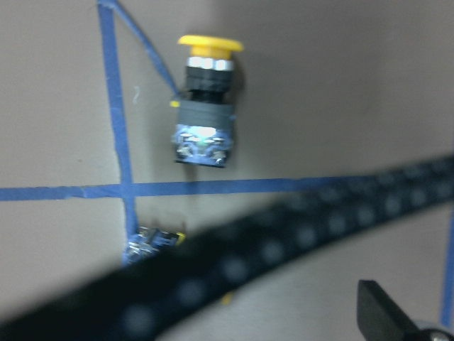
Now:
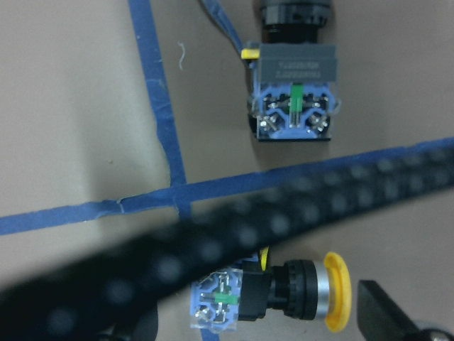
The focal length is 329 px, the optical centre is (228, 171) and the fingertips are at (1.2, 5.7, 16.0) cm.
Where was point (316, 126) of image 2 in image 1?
[215, 157]
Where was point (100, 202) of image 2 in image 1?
[69, 187]
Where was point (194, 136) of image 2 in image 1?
[140, 151]
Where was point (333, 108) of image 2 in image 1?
[228, 146]
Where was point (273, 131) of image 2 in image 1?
[186, 156]
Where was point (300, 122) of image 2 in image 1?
[204, 153]
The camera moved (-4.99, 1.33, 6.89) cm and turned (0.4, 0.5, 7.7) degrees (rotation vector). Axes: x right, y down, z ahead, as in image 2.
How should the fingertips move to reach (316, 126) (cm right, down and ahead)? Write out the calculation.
In image 1: (215, 157)
Lens distortion: small
With the camera's turn undone = (215, 157) rotated by (-0.4, -0.5, -7.7) degrees = (211, 161)
Shift in x = 211 − 316 = -105 px
Pixels from centre = 211 − 228 = -17 px
Depth = (focal length × move right − pixels from centre × move ahead) / shift = (329 × (-4.99) − (-17) × 6.89) / (-105) = (-1641.71 − (-117.13)) / (-105) = -1524.58 / (-105) = 14.5 cm
Right of the camera = (x − centre x) × depth / focal length = (316 − 228) × 14.5 / 329 = 3.9 cm
Down from the camera = (y − centre y) × depth / focal length = (126 − 171) × 14.5 / 329 = -2.0 cm
From the fingertips = (right, down, depth) − fingertips = (3.9, -2.0, 14.5) − (1.2, 5.7, 16.0) = (2.7, -7.7, -1.5) cm
Would closing now pinch that exact spot? no
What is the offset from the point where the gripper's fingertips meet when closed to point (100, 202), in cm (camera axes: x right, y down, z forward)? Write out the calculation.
In image 1: (69, 187)
Lens distortion: small
With the camera's turn undone = (69, 187) rotated by (-0.4, -0.5, -7.7) degrees = (69, 211)
Shift in x = 69 − 100 = -31 px
Pixels from centre = 69 − 228 = -159 px
Depth = (focal length × move right − pixels from centre × move ahead) / shift = (329 × (-4.99) − (-159) × 6.89) / (-31) = (-1641.71 − (-1095.51)) / (-31) = -546.2 / (-31) = 17.6 cm
Right of the camera = (x − centre x) × depth / focal length = (100 − 228) × 17.6 / 329 = -6.8 cm
Down from the camera = (y − centre y) × depth / focal length = (202 − 171) × 17.6 / 329 = 1.7 cm
From the fingertips = (right, down, depth) − fingertips = (-6.8, 1.7, 17.6) − (1.2, 5.7, 16.0) = (-8.0, -4.0, 1.6) cm
Would closing now pinch that exact spot? no
